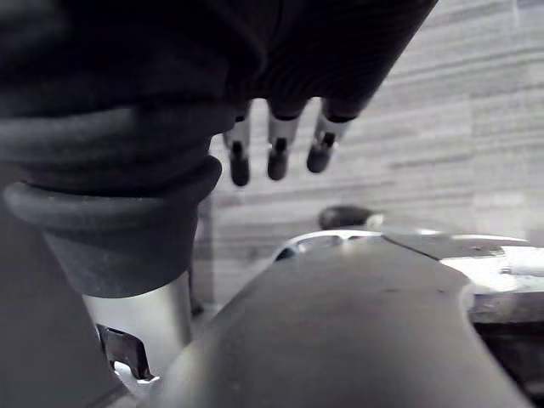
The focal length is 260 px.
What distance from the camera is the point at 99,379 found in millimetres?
355

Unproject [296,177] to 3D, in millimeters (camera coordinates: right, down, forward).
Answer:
(73, -88, 608)

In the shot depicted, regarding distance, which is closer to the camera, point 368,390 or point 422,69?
point 368,390

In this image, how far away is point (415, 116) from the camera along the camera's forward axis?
51.9cm

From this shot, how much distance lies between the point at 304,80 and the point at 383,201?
523 mm

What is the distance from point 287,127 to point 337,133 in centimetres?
3.0

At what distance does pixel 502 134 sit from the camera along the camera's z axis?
47.2 cm

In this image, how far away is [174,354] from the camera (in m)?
0.079

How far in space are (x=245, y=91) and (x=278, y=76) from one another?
0.011 metres

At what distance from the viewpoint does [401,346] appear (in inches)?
3.02

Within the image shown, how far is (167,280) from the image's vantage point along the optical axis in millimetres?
68

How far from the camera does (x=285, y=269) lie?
12.8cm

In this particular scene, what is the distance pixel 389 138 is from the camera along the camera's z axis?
0.537m

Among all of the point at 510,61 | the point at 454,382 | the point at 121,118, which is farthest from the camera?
the point at 510,61

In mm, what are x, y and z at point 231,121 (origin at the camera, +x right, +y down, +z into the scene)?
(-9, -24, 67)

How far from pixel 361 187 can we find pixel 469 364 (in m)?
0.518

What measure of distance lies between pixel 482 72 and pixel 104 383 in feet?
2.699

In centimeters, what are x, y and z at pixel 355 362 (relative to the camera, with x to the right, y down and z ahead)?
(2.5, 4.0, 7.0)

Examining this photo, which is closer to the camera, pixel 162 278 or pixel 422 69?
pixel 162 278

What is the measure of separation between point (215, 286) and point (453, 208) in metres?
0.577

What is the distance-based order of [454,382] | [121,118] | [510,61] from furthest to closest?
[510,61] > [454,382] > [121,118]

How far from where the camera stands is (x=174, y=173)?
5.7 cm

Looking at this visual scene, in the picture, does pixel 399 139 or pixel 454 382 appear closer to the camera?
pixel 454 382
